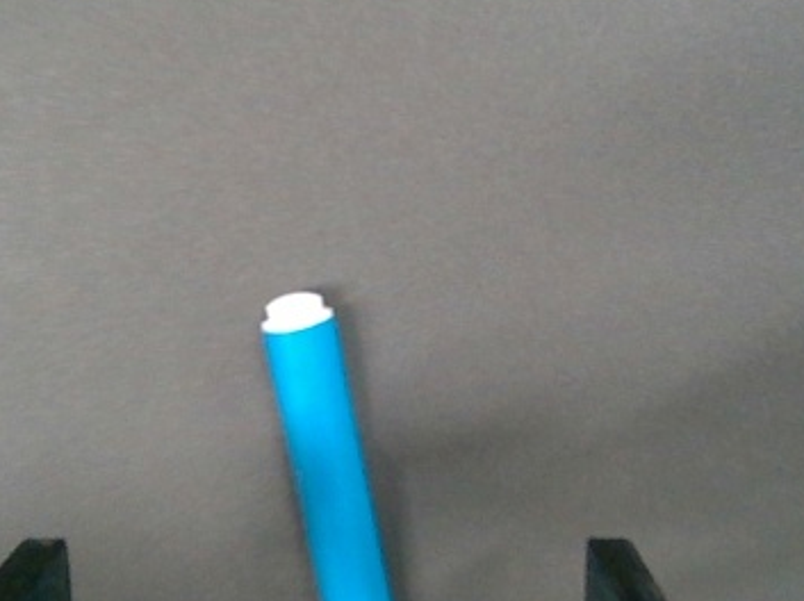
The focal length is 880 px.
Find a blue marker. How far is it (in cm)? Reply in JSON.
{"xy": [299, 331], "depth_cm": 18.7}
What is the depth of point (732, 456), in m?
0.198
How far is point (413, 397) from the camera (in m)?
0.200
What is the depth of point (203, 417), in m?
0.203
